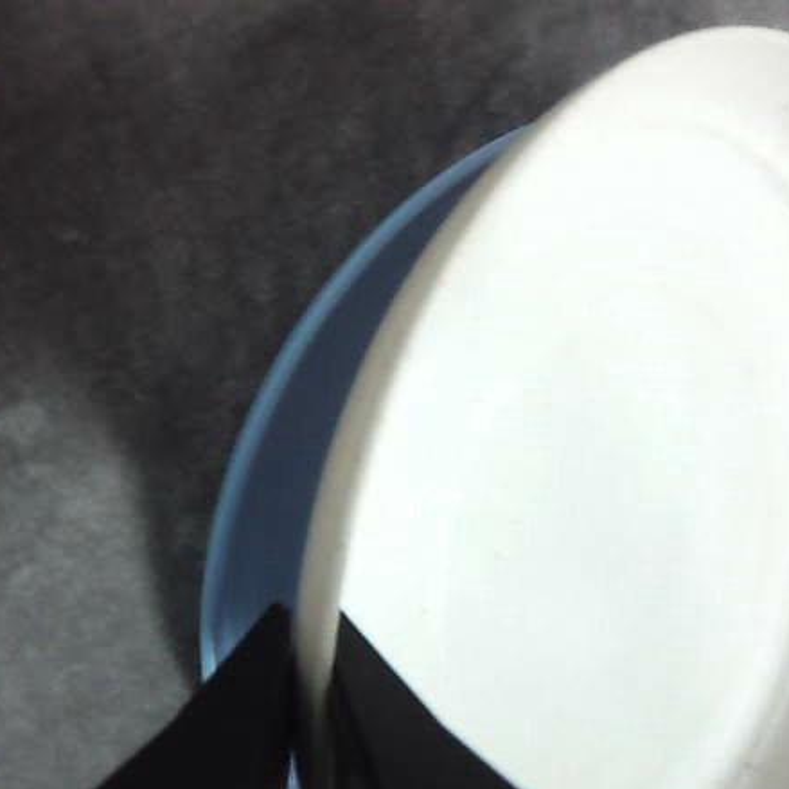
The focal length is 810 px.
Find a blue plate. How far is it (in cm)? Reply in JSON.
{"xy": [263, 513], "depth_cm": 16.1}
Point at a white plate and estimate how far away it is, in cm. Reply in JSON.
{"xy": [590, 513], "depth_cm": 15.7}
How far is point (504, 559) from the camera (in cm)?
14.5
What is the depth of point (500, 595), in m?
0.146
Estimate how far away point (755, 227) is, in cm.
16.3
